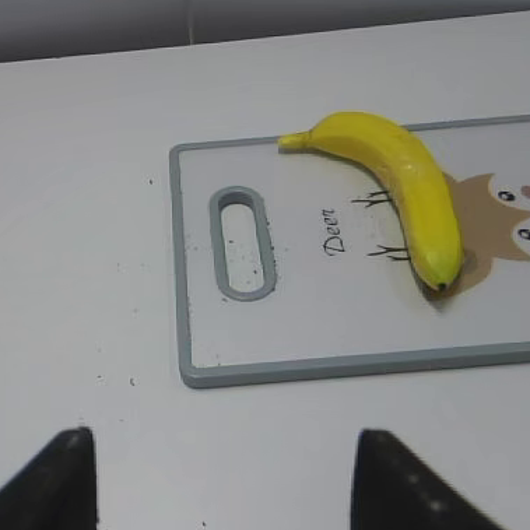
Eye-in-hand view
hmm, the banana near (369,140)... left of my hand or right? right
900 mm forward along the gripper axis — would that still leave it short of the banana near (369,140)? no
